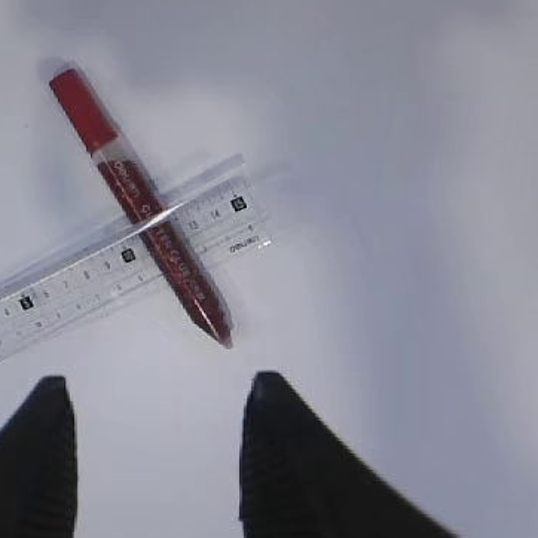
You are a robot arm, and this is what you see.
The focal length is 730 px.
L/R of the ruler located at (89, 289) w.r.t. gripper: left
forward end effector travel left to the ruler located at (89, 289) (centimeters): 17.1
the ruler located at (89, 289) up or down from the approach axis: down
